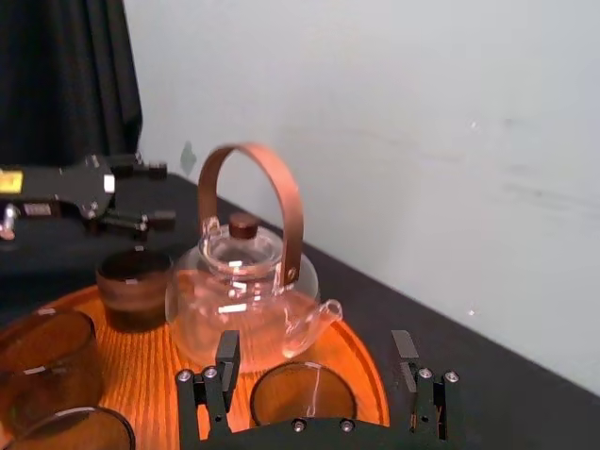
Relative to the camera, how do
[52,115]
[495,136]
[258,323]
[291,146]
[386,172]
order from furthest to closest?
[52,115] > [291,146] > [386,172] > [495,136] > [258,323]

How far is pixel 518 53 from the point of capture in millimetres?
333

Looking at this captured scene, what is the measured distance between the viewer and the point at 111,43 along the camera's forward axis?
0.88 m

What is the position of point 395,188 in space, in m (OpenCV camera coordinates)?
(0.118, -0.045, 0.457)

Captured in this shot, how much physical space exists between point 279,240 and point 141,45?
0.77m

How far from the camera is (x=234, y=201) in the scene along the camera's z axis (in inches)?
28.56

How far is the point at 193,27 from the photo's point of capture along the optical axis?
0.70 meters

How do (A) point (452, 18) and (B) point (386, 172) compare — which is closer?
(A) point (452, 18)

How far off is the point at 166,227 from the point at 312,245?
0.921 ft

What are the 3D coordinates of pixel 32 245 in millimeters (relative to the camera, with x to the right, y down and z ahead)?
(-366, 29, 506)

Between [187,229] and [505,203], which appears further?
[187,229]

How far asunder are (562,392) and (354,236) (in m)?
0.28

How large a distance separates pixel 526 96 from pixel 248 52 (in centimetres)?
42.9

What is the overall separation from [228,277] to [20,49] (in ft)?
2.83

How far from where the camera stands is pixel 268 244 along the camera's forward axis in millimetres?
339

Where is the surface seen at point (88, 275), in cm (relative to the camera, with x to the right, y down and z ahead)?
(-25.8, 6.2, 45.0)

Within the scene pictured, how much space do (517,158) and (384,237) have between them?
0.601ft

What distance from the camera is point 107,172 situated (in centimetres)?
36.2

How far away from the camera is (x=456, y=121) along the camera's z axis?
387 mm

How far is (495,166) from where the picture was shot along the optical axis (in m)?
0.37

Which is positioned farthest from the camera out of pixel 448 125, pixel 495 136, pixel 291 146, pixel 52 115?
pixel 52 115

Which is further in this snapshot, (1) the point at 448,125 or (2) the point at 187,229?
(2) the point at 187,229

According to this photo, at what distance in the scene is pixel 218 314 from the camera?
300mm
